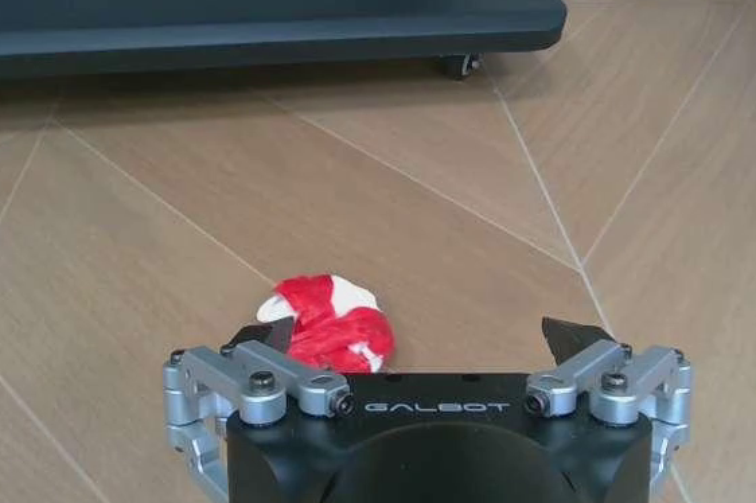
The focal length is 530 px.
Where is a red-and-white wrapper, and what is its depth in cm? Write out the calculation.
Position in the image: (328, 322)
Opposite edges: (273, 296), (391, 355)
Size in pixels = sqrt((391 - 273)^2 + (355 - 296)^2) = 132 px
True size ≈ 7.5 cm
Depth = focal length * true size / size in pixels = 530 * 7.5 / 132 = 30.1 cm
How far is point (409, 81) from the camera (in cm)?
51.2
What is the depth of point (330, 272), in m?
0.36
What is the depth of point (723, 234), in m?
0.40
